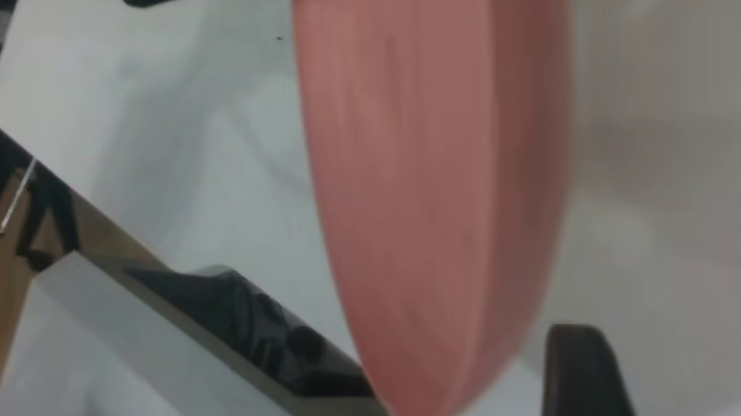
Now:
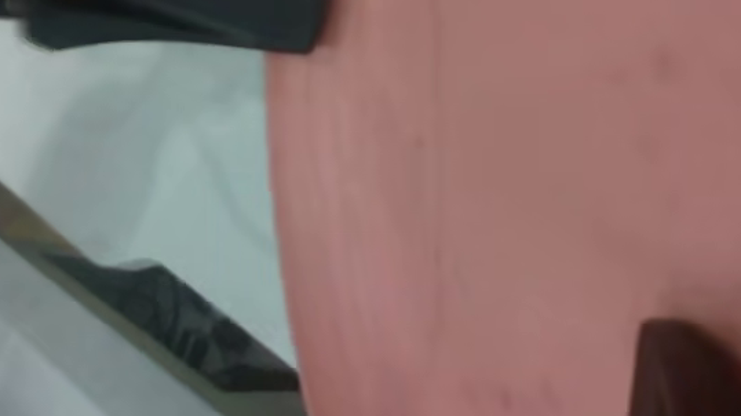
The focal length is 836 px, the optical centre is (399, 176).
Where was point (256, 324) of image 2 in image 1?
[322, 320]
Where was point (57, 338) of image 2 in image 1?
[139, 350]
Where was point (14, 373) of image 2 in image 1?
[101, 386]
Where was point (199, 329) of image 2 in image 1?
[274, 338]
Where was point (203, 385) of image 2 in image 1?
[279, 391]
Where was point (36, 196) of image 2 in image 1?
[115, 212]
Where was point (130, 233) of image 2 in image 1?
[202, 241]
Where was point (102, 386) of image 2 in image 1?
[184, 395]
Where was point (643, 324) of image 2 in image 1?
moved
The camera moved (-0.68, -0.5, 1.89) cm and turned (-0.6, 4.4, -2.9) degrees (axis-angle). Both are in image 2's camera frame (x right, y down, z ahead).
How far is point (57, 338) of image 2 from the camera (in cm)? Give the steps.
Match in image 1: (139, 350)
Lens distortion: small
Corrected for the turn = (139, 350) rotated by (0.6, -4.4, 2.9) degrees = (59, 330)
Parallax in y = 330 - 338 = -8 px, too small to triangulate
Estimated depth ~ 112.6 cm
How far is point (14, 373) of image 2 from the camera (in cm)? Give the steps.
Match in image 1: (101, 386)
Lens distortion: small
Corrected for the turn = (101, 386) rotated by (0.6, -4.4, 2.9) degrees = (17, 366)
Parallax in y = 366 - 373 = -7 px, too small to triangulate
Estimated depth ~ 112.9 cm
